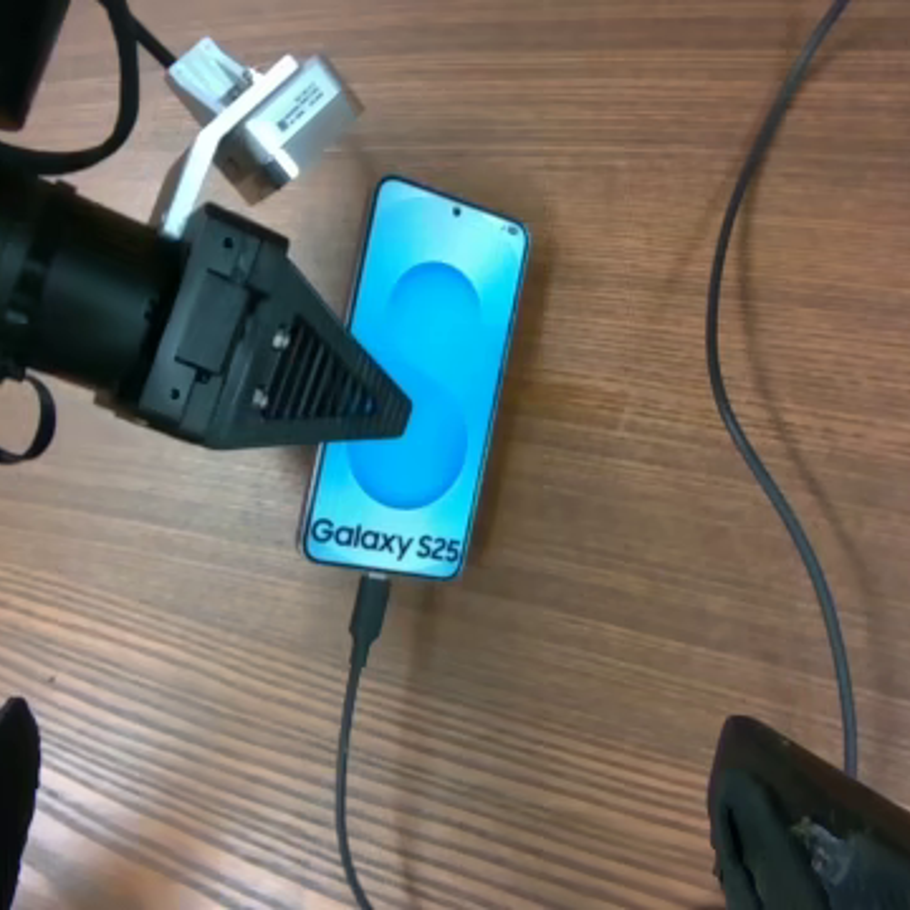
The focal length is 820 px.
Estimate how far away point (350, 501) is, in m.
0.306
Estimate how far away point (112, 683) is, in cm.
39.1
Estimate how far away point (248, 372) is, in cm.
24.6
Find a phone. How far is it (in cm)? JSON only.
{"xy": [390, 509], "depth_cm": 31.0}
